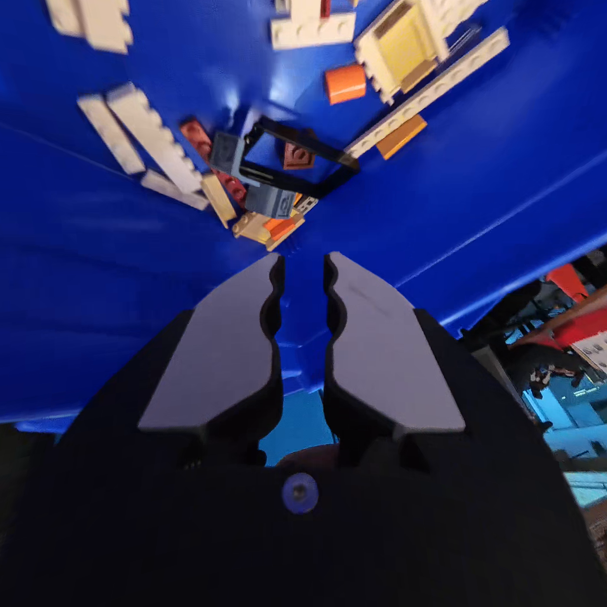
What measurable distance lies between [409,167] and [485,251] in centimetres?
5.7

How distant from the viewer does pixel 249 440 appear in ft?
0.249

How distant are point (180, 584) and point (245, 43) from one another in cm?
14.8

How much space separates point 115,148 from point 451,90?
0.507ft

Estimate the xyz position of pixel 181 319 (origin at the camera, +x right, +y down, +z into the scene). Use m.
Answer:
(-0.035, 0.004, 0.093)

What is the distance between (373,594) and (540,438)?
4.4 cm

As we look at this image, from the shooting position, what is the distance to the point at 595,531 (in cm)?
466.0

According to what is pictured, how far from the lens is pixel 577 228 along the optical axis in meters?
0.112

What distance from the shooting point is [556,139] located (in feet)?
0.381

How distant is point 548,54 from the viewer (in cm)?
11.8

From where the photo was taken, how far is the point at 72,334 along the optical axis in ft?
0.335

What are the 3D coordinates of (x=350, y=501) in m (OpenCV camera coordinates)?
(0.007, 0.030, 0.052)

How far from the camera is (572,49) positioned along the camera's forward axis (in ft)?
0.372

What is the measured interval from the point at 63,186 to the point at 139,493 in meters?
0.119

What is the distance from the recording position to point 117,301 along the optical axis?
0.118 metres

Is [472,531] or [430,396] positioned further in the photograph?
[430,396]

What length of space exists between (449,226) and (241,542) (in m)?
0.137

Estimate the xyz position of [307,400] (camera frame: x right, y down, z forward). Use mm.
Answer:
(7, 159, 546)

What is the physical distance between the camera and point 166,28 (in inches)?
3.85
